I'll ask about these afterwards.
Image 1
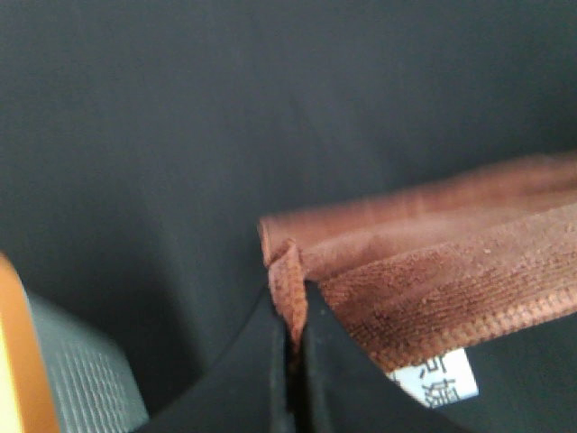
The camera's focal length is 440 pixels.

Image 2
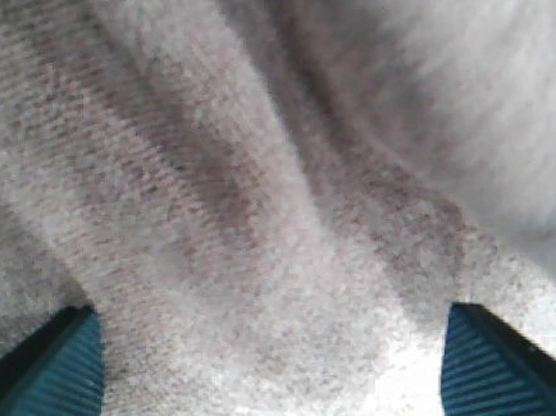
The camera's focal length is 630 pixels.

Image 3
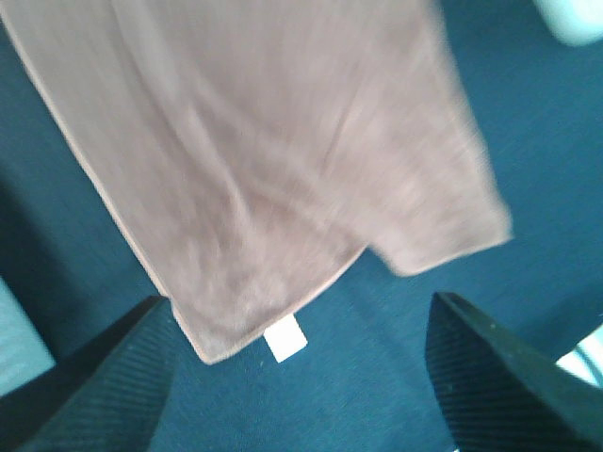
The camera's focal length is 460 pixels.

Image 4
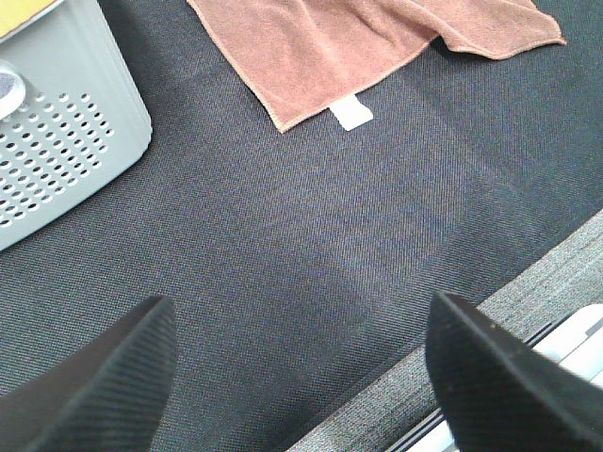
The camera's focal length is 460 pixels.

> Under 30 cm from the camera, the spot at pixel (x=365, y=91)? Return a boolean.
False
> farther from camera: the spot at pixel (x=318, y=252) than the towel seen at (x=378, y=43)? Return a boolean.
False
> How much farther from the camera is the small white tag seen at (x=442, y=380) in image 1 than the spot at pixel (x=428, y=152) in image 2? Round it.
21 cm.
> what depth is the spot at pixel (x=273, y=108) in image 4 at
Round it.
40 cm.
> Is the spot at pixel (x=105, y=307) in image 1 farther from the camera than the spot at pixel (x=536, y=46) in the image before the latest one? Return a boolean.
False
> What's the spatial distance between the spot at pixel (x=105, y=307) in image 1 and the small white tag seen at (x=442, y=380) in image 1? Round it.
27 cm.
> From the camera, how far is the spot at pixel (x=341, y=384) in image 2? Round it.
14 cm.
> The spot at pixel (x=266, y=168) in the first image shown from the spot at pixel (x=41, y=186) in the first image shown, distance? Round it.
22 cm.
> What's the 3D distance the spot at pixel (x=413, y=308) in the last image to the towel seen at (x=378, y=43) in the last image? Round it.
25 cm.
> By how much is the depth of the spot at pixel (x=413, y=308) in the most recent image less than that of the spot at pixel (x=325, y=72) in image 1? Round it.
14 cm.
